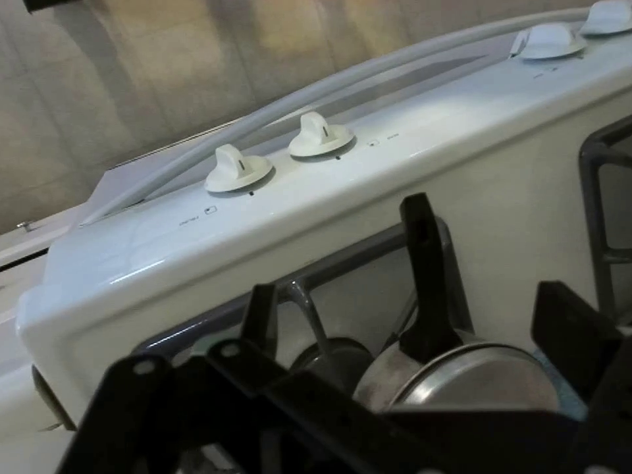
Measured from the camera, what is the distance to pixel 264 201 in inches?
14.08

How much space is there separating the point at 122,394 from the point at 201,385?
0.019 metres

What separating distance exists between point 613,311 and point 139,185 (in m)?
0.472

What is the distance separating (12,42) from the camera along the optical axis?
3.438ft

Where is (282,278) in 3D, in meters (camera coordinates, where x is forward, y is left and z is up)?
(0.358, 0.025, -0.031)

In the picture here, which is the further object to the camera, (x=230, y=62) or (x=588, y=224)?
(x=230, y=62)

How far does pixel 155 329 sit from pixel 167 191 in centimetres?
16.6

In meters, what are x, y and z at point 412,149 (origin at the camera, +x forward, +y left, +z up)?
(0.368, -0.073, 0.067)

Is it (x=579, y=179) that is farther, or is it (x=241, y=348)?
(x=579, y=179)

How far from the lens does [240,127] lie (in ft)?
1.538

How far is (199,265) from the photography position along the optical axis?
0.331 meters

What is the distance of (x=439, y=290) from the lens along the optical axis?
0.308 meters

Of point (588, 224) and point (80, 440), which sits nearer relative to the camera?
point (80, 440)

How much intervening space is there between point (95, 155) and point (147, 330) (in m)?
0.950

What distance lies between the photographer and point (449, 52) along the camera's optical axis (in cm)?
51.7

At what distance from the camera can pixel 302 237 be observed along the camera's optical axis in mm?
355

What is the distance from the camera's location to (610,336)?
125 mm

